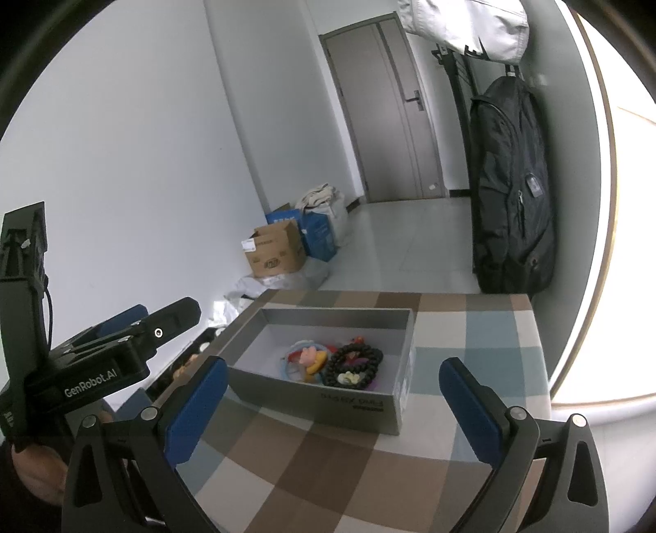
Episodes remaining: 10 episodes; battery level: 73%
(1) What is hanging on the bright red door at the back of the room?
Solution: The door is grey, not red.
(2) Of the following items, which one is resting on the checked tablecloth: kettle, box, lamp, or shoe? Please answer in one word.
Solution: Box
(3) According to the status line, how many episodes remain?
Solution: There are 10 episodes remaining.
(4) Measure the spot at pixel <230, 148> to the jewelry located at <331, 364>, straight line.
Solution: roughly 1348 mm
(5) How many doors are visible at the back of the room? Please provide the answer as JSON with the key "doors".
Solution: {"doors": 1}
